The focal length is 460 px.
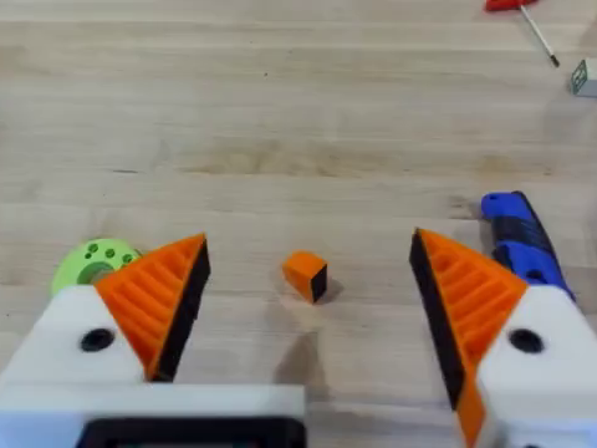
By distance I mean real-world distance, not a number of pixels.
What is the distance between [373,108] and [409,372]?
293 mm

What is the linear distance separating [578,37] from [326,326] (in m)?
0.471

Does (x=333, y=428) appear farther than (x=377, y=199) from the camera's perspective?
No

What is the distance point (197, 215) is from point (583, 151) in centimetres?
42.3

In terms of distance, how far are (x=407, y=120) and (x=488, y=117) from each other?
0.298ft

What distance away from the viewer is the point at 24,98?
1.845ft

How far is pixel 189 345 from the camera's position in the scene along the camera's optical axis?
0.431 m

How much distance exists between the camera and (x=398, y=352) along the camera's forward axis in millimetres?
419

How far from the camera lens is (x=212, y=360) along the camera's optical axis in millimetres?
424

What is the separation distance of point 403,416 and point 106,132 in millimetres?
443

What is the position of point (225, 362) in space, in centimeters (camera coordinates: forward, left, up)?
(42.3, 6.7, -12.8)

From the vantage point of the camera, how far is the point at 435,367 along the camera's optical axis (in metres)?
0.413

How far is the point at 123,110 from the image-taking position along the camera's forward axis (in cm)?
54.7

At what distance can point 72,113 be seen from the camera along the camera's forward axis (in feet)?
1.801

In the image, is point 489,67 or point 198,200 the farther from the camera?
point 489,67

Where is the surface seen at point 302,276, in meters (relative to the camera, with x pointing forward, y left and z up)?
(0.374, -0.003, -0.043)

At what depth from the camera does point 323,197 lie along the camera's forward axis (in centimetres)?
48.6

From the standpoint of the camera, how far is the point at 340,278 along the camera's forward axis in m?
0.450

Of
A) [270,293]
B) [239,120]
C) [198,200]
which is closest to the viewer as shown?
[270,293]

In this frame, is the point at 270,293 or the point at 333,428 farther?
the point at 270,293

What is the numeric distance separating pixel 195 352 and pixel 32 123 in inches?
13.80

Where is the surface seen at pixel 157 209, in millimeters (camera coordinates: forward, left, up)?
(490, 152, 16)

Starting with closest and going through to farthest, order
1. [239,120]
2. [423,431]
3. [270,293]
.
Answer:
[423,431], [270,293], [239,120]
